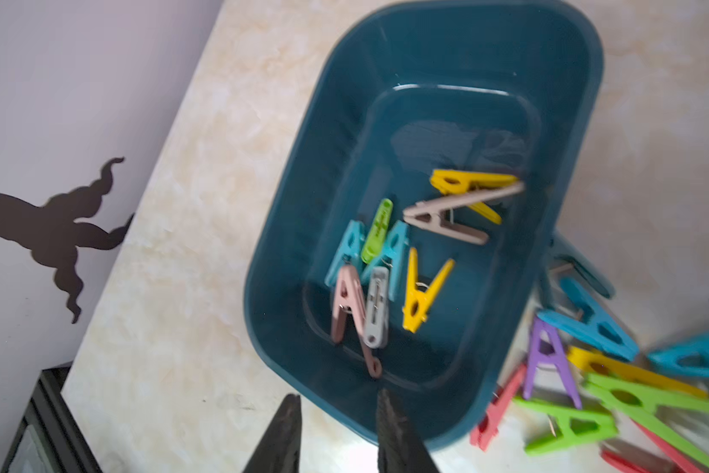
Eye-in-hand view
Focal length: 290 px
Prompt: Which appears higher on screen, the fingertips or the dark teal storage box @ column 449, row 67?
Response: The dark teal storage box @ column 449, row 67.

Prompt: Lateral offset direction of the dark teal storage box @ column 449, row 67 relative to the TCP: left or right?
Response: Right.

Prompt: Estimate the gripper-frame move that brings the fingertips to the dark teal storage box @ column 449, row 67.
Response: 79 millimeters right, 106 millimeters up and 188 millimeters forward.

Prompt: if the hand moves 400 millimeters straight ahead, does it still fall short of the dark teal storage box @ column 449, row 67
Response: No.

